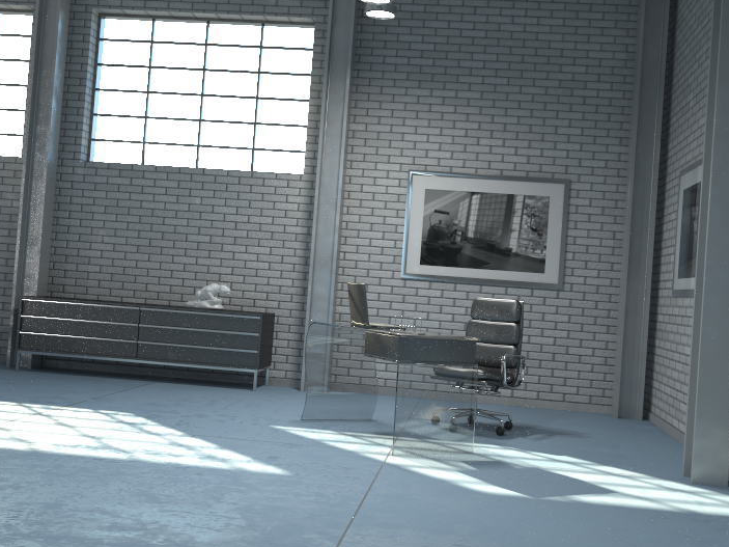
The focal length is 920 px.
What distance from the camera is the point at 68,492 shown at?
404cm

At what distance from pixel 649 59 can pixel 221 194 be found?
4130 mm

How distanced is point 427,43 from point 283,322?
9.68 feet

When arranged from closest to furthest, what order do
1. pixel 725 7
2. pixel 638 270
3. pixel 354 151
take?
1. pixel 725 7
2. pixel 638 270
3. pixel 354 151

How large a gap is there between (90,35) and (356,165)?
292 cm

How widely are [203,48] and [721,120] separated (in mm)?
5435

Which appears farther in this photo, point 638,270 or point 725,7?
point 638,270

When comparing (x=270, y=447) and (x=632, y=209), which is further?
(x=632, y=209)

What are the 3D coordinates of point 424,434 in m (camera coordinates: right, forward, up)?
(0.36, 5.55, -0.97)

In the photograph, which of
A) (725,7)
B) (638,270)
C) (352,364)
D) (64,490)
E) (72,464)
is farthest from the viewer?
(638,270)

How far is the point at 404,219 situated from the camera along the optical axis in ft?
28.1

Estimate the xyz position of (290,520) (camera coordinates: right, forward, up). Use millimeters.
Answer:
(-303, 3810, -1018)

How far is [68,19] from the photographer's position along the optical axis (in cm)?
892

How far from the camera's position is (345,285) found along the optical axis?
8638mm

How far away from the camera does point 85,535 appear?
3.41 m

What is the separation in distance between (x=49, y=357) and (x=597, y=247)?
5.32 metres

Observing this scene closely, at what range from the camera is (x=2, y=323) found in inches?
356

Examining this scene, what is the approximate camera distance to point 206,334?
8.25 meters

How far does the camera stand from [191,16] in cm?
901

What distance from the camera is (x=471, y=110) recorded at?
8.54m

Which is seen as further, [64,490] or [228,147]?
[228,147]

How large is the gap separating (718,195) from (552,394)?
11.5ft

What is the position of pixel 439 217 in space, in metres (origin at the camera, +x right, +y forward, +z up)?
(0.70, 8.53, 0.52)
